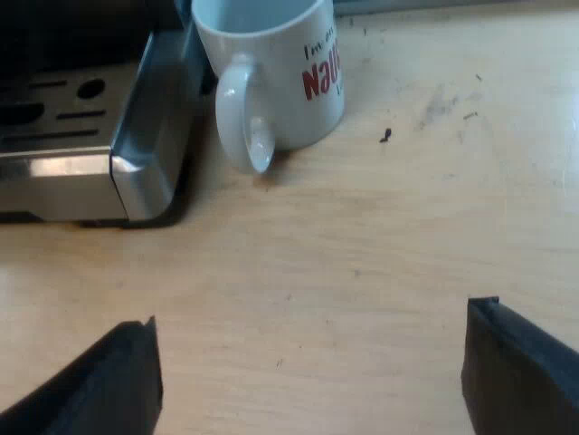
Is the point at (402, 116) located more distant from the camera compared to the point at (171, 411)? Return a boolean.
true
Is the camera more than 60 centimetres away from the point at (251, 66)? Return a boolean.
false
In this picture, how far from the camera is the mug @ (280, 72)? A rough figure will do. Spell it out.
thirty-one centimetres
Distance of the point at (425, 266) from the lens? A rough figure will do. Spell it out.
thirty centimetres
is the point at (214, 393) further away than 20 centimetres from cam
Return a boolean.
true
